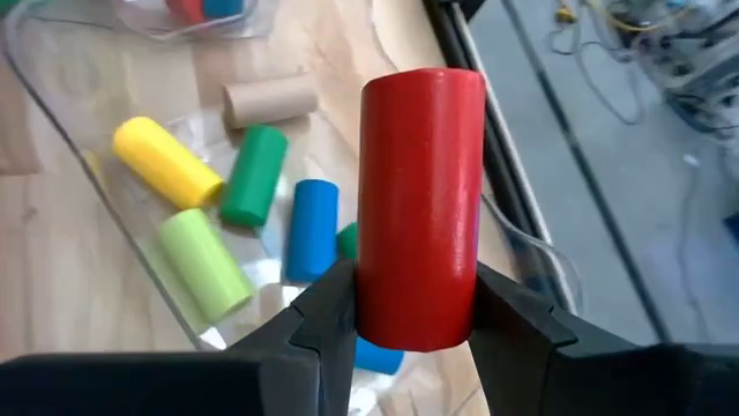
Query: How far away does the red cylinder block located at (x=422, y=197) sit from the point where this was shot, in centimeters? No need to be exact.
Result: 8 centimeters
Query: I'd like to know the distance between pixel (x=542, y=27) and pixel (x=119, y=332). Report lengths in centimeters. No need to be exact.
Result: 230 centimeters
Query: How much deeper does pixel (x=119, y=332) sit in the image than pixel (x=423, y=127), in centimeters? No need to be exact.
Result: 13 centimeters
